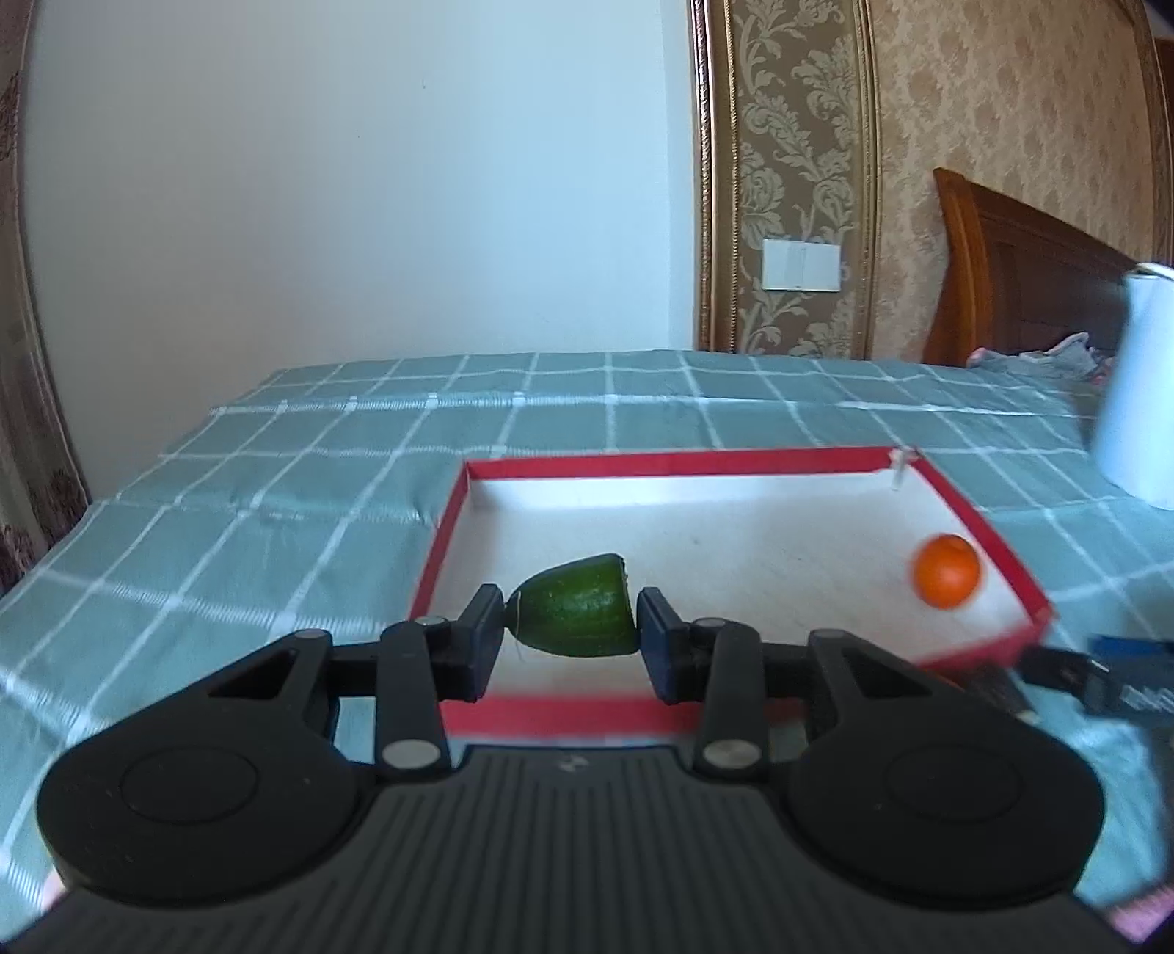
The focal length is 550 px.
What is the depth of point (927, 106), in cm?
80.6
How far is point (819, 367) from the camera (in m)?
0.622
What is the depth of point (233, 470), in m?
0.416
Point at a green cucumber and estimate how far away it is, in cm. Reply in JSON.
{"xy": [572, 607], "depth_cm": 14.1}
